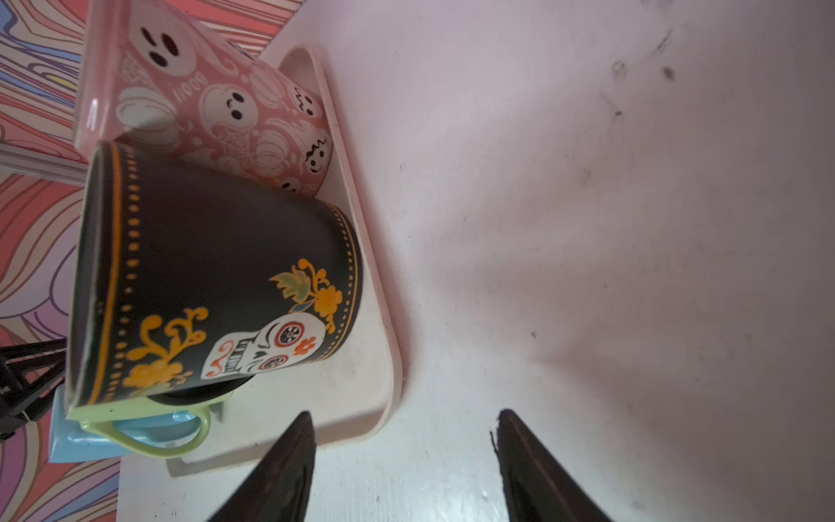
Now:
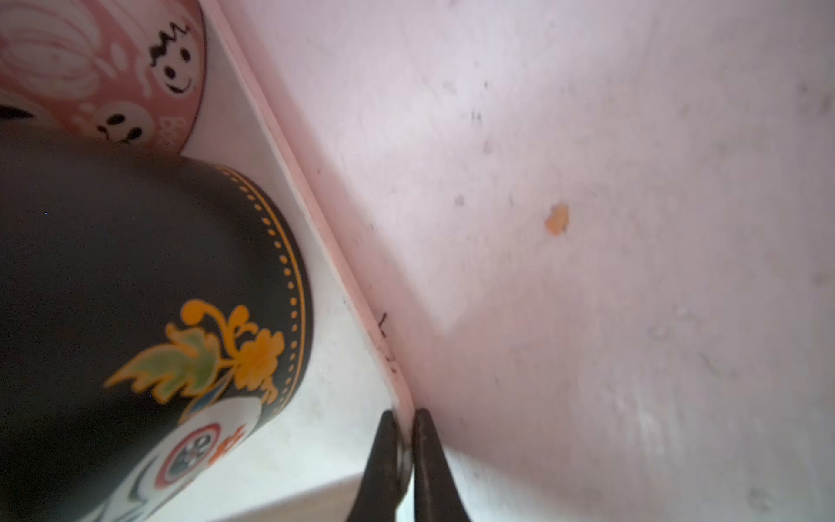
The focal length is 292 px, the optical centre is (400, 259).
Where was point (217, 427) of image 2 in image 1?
moved
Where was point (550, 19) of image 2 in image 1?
out of view
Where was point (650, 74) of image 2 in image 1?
out of view
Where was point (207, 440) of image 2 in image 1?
moved
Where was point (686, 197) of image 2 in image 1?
out of view
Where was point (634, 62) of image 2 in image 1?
out of view
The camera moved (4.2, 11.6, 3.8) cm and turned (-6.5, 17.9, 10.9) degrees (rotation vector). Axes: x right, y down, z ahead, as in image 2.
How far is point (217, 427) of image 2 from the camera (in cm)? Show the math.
Same point in image 1: it moved, so can't triangulate
Depth ≈ 7.7 cm
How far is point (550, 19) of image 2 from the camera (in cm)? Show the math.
Same point in image 1: out of view, so can't triangulate
Depth ≈ 7.3 cm
